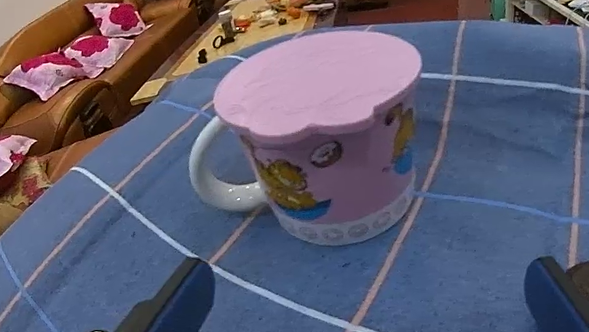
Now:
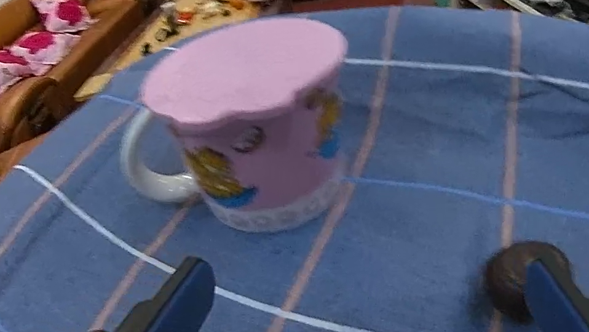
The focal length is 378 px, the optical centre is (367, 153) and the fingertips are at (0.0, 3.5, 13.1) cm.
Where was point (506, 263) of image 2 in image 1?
[575, 282]
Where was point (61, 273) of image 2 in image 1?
[120, 277]
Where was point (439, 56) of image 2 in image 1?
[507, 72]
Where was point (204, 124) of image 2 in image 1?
[283, 137]
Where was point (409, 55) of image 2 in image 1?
[478, 70]
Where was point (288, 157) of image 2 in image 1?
[364, 171]
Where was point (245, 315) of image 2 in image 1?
[311, 327]
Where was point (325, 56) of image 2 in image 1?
[405, 72]
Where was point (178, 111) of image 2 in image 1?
[253, 122]
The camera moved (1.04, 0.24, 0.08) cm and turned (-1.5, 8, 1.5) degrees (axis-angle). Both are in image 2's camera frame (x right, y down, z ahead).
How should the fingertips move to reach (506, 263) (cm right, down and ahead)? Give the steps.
Same point in image 1: (575, 282)
Lens distortion: too large to triangulate
Depth by eye ≈ 14.2 cm
Right of the camera ≈ 5.7 cm
Down from the camera ≈ 4.5 cm
Offset = (right, down, depth) - fingertips = (5.7, 4.5, 14.2) - (0.0, 3.5, 13.1) = (5.7, 1.0, 1.1) cm
Between the fingers? no
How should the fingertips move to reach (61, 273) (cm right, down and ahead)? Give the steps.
Same point in image 1: (120, 277)
Lens distortion: too large to triangulate
Depth by eye ≈ 15.4 cm
Right of the camera ≈ -17.4 cm
Down from the camera ≈ 6.9 cm
Offset = (right, down, depth) - fingertips = (-17.4, 6.9, 15.4) - (0.0, 3.5, 13.1) = (-17.4, 3.4, 2.3) cm
Between the fingers? no
